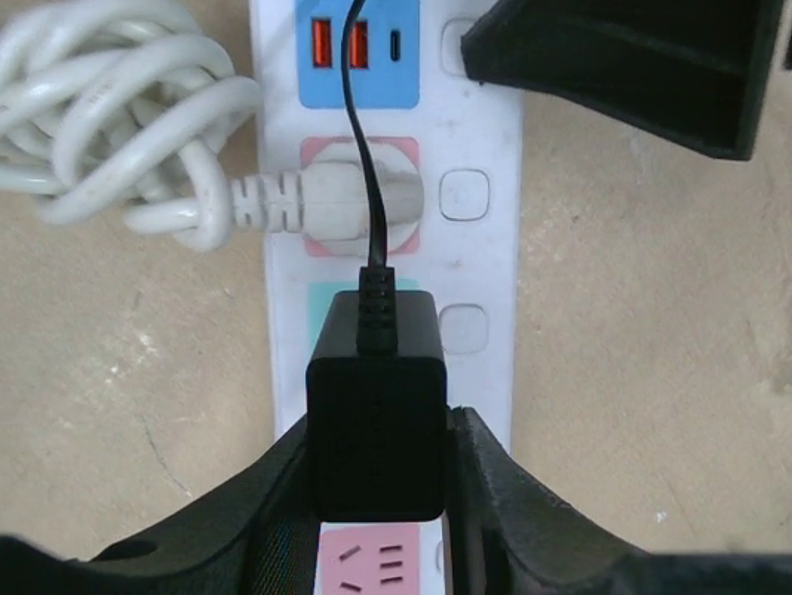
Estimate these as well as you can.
The socket at (368,555) stays where it is. Does the black adapter at (377,377) need to move up or down in the image to get there?
[A] up
[B] down
[B]

If the fingers spread to 5 centimeters, is the black adapter at (377,377) narrow enough for them?
[A] Yes
[B] No
[A]

camera-relative depth of the black adapter at (377,377) versus the socket at (368,555): closer or farther?
[A] farther
[B] closer
[B]

